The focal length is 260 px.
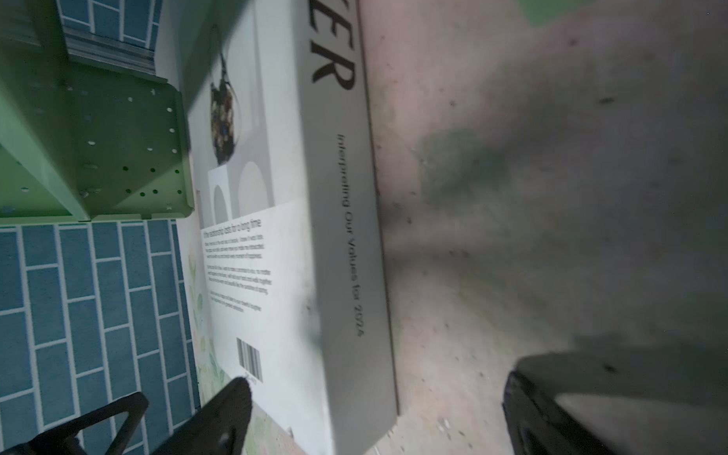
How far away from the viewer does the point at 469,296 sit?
0.335 feet

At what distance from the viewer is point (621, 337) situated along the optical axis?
0.230 ft

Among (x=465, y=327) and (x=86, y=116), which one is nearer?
(x=465, y=327)

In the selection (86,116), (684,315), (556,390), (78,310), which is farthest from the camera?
(78,310)

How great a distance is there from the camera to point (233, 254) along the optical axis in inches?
6.67

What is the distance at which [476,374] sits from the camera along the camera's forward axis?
10.2 centimetres

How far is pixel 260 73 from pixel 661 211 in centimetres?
15.1

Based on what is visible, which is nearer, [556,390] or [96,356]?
[556,390]

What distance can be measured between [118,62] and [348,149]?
74.4 cm

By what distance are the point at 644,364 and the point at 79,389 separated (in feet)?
2.48

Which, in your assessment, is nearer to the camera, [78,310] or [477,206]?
[477,206]

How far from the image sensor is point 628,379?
69mm

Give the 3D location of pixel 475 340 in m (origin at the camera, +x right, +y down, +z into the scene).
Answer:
(0.044, 0.042, 0.101)

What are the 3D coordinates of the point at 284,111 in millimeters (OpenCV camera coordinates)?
(-33, -45, 114)

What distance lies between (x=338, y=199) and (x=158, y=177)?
0.42 m

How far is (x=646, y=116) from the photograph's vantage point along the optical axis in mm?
65

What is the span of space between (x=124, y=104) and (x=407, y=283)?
48.3 centimetres

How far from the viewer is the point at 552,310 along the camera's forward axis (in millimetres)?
82

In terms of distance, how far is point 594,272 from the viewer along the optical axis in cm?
7.4

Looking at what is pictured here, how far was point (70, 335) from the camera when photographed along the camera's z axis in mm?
488

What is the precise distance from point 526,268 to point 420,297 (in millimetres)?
47

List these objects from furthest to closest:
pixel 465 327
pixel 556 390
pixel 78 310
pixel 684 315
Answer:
1. pixel 78 310
2. pixel 465 327
3. pixel 556 390
4. pixel 684 315

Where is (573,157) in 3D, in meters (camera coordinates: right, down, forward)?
(0.061, -0.019, 0.076)
